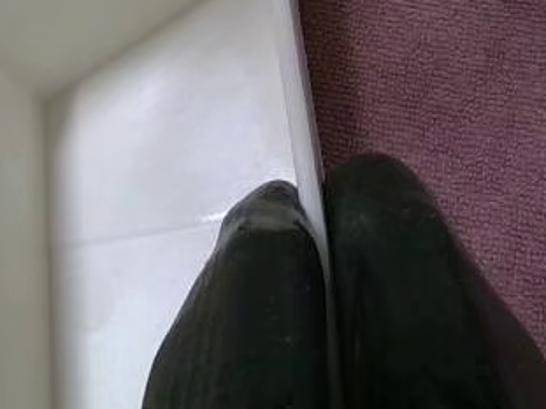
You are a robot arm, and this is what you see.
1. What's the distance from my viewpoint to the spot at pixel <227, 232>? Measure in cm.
8.7cm
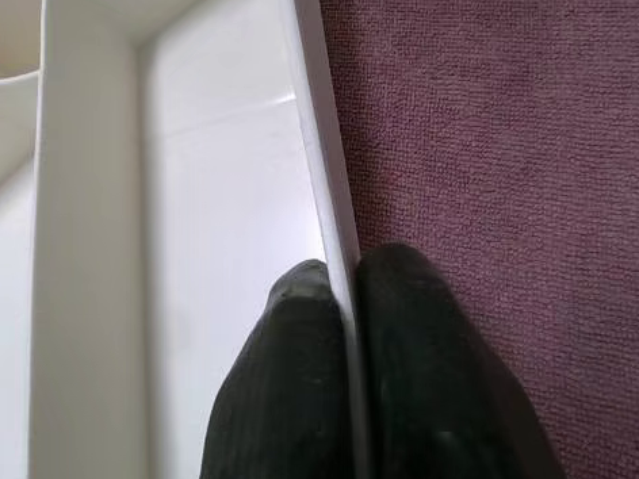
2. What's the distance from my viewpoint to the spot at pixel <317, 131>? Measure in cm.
9.4cm
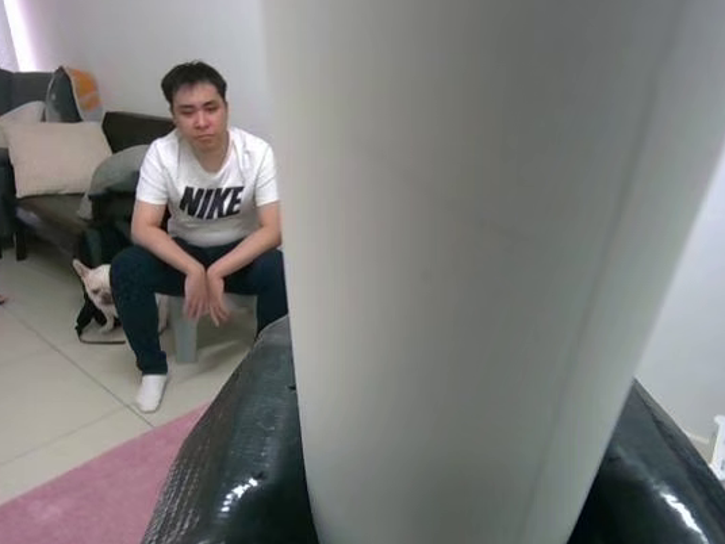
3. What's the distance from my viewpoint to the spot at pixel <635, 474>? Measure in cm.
5.7cm
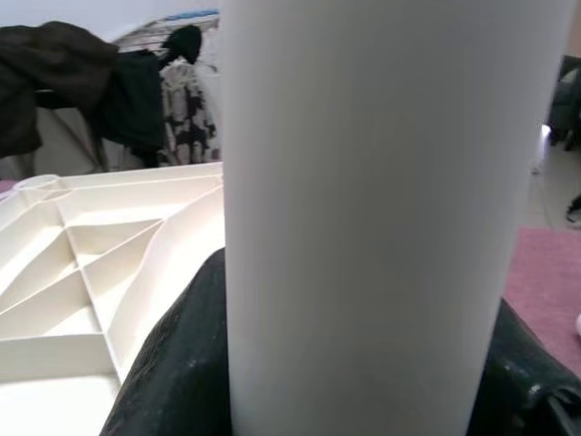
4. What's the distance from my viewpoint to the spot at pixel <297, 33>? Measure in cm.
4.4cm
